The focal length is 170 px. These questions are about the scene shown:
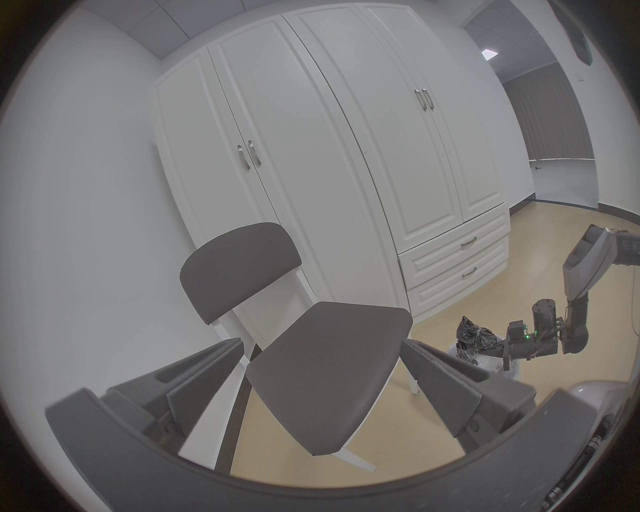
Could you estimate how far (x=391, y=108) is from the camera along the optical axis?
0.543 meters

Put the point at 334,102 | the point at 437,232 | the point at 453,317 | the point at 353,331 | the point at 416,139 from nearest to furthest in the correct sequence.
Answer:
the point at 353,331 → the point at 334,102 → the point at 416,139 → the point at 437,232 → the point at 453,317

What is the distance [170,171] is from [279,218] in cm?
55.6

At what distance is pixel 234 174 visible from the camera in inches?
23.46

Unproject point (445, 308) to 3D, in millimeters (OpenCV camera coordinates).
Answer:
(712, 293, 826)

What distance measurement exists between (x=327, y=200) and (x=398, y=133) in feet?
1.354

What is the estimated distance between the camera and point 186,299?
72.9 cm

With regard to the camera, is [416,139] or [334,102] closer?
[334,102]

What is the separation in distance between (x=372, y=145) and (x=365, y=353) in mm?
700

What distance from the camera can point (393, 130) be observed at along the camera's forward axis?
57.1 cm

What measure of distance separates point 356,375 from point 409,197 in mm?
668

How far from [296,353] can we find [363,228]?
20.17 inches

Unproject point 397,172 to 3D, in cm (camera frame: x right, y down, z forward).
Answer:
(31.6, -33.9, 62.1)

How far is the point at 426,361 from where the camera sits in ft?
0.203

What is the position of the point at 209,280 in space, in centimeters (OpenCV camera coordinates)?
(-30.3, 6.5, 42.6)

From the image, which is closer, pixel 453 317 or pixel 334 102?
pixel 334 102

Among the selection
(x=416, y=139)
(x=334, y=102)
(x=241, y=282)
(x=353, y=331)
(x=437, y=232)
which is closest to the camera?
(x=353, y=331)

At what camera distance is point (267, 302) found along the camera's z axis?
29.39 inches

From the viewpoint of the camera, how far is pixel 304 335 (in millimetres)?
489

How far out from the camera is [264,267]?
0.543 meters

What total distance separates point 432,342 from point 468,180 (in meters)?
0.805

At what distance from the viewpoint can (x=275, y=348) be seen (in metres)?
0.480

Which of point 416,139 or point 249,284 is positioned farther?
point 416,139
